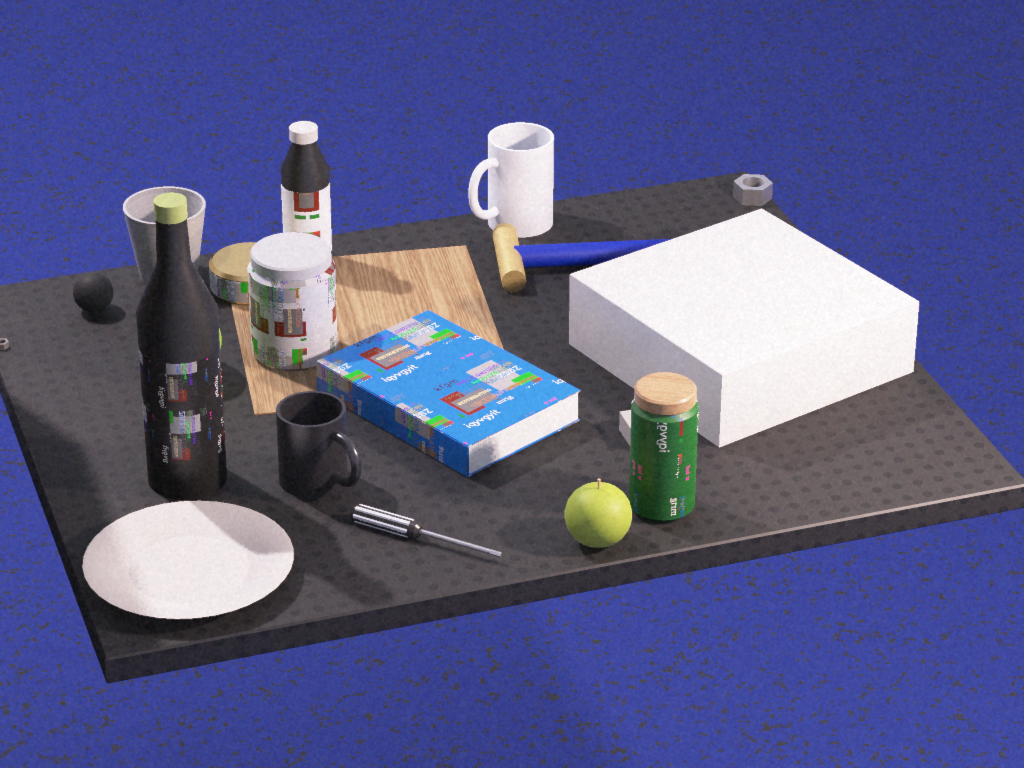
How far is the mug seen at <314, 445> from pixel <75, 214> in metres? Return JSON. -> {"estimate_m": 2.16}
So how far away from us is the jar seen at <292, 301> in this picture in metres? Return JSON. -> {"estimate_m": 2.99}
Which is nearer to the camera, would you say: the bottle seen at <180, 366> or pixel <231, 664>? Return JSON. -> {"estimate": "bottle seen at <180, 366>"}
Could you check if the plate seen at <188, 559> is closer to the camera than 5.3 metres? Return JSON. -> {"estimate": true}
Work out which of the mug seen at <314, 445> and pixel <850, 58> is closer to the camera. Return JSON. -> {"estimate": "mug seen at <314, 445>"}
